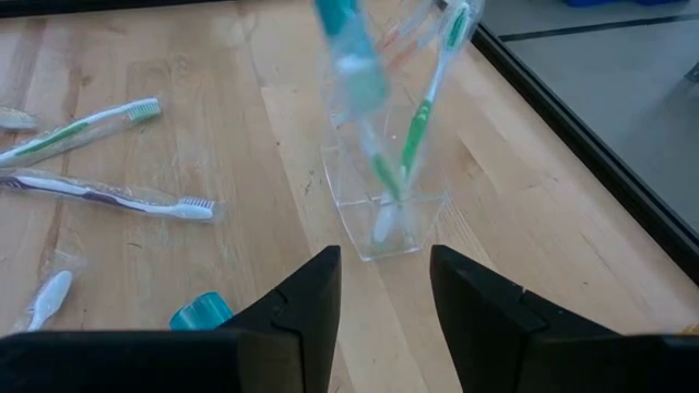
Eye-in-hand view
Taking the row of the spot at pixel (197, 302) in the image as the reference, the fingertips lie above it.
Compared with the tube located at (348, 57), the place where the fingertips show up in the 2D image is lower.
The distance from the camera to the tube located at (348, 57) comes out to 182 millimeters.
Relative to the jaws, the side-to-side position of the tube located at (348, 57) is 12 millimeters to the left.
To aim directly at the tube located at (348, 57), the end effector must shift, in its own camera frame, up.
